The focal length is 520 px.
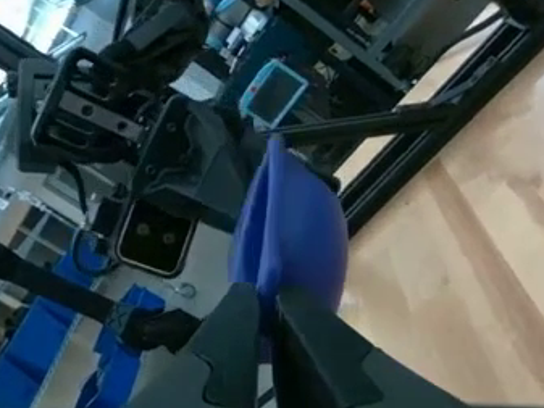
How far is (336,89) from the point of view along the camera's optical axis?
2.615 meters

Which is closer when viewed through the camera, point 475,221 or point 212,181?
point 212,181

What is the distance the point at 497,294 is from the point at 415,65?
8.360 feet

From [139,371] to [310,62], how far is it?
90.54 inches

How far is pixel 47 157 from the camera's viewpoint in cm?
27.6

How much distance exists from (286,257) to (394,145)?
0.550m

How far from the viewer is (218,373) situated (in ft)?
0.215

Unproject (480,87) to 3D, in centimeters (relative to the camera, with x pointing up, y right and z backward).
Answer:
(11.6, 20.5, -55.3)

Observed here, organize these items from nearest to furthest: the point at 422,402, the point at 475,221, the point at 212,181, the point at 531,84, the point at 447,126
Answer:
the point at 422,402 → the point at 212,181 → the point at 475,221 → the point at 531,84 → the point at 447,126

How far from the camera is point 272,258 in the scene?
0.105 meters

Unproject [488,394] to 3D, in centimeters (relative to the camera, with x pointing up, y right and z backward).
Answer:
(-12.4, 13.9, -35.6)

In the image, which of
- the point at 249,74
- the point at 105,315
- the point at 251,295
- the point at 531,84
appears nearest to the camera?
the point at 251,295

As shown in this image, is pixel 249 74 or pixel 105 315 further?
pixel 249 74

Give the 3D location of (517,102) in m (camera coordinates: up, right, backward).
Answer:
(0.094, 0.224, -0.516)

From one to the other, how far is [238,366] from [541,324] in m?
0.341

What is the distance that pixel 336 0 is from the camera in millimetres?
3535

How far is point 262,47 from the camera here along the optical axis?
245.8 cm

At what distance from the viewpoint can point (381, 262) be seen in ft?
1.822

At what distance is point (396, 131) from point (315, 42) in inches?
80.68

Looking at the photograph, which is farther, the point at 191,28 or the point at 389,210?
the point at 389,210

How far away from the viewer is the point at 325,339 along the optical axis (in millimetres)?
78

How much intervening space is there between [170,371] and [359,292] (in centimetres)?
50.9

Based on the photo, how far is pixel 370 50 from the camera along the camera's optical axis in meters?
2.675
